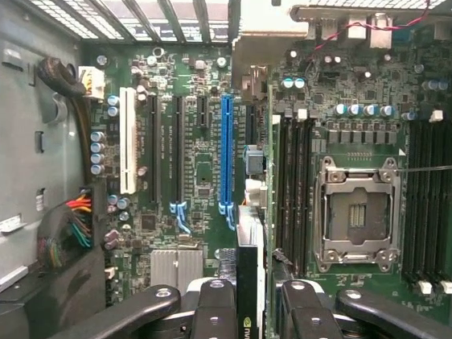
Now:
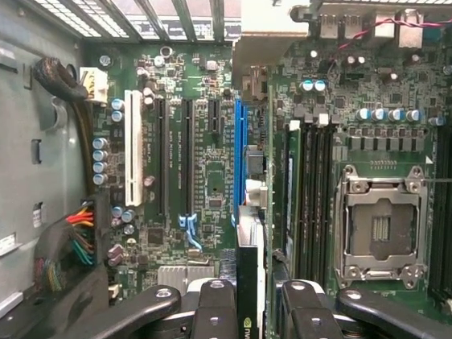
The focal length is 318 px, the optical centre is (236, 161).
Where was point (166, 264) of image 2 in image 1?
[159, 248]
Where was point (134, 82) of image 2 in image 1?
[129, 80]
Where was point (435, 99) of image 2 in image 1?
[407, 96]
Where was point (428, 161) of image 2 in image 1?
[401, 153]
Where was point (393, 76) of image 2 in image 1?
[367, 74]
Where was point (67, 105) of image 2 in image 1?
[67, 101]
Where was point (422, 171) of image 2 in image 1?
[395, 162]
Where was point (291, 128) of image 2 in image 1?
[273, 122]
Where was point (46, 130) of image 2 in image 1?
[48, 123]
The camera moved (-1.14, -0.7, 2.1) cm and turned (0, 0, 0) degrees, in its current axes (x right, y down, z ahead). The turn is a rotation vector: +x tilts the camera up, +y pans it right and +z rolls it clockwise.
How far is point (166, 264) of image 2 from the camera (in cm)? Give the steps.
Match in image 1: (159, 248)
Lens distortion: small
Without the rotation = (159, 248) rotated by (0, 0, 0) degrees = (159, 248)
Disparity in y = 248 - 264 = -16 px
Pixels from centre = 248 - 161 = 87 px
Depth = (focal length × move down - pixels from centre × move ahead) / disparity = (318 × (-0.7) - 87 × 2.1) / (-16) = (-222.6 - 182.7) / (-16) = -405.3 / (-16) = 25.3 cm
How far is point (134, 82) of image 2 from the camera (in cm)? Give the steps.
Match in image 1: (129, 80)
Lens distortion: small
Without the rotation = (129, 80) rotated by (0, 0, 0) degrees = (129, 80)
Disparity in x = 129 - 134 = -5 px, too small to triangulate
Depth ≈ 24.4 cm
